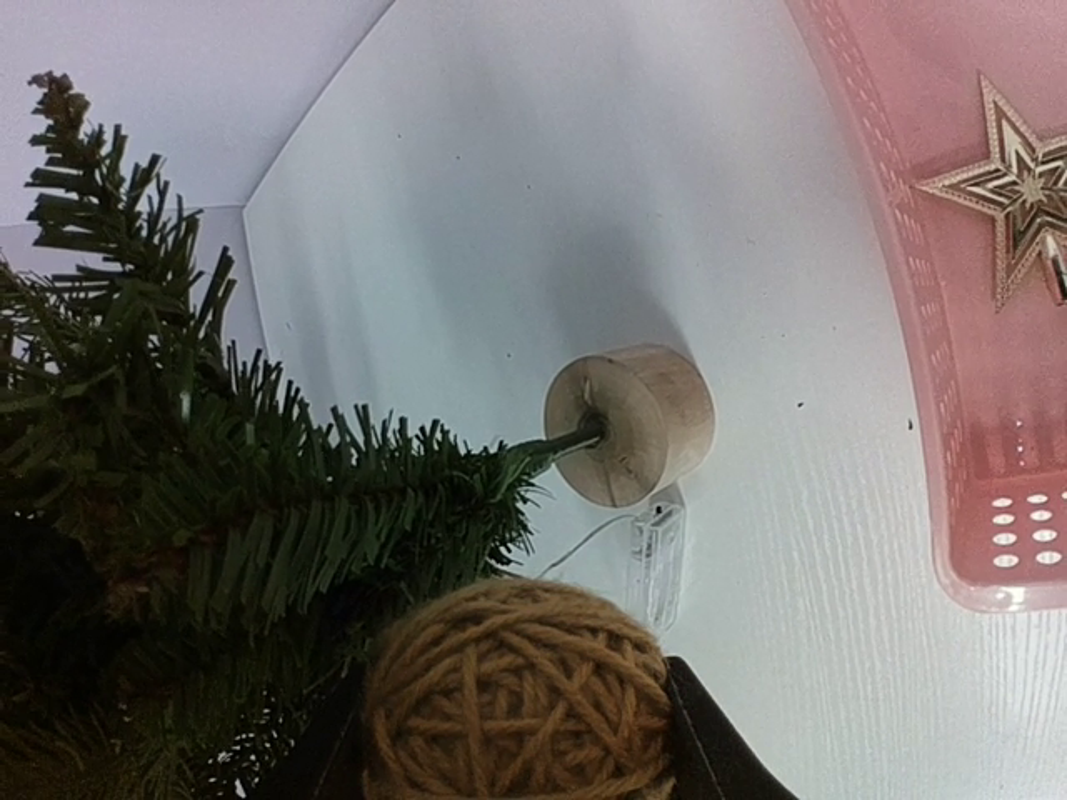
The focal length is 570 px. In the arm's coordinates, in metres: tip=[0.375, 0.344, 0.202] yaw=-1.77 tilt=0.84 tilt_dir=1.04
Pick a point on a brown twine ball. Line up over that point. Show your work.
Brown twine ball: at (520, 690)
Where the gripper would land: (518, 693)
Gap right in the image ≈ 0.014 m
Gap up in the image ≈ 0.017 m
Image right, in the arm's axes = (cos(yaw), sin(yaw)) = (cos(-1.77), sin(-1.77)) = (-0.198, -0.980)
Image up, in the arm's axes = (-sin(yaw), cos(yaw)) = (0.980, -0.198)
Move = gap right × image right + gap up × image up = 0.014 × (-0.198, -0.980) + 0.017 × (0.980, -0.198) = (0.014, -0.017) m
Goal = tip + move = (0.375, 0.344) + (0.014, -0.017) = (0.389, 0.327) m
Length of the move = √(0.014² + (-0.017)²) = 0.022 m
Lined up already (within 0.02 m)? 0.022 ≥ 0.02, so no
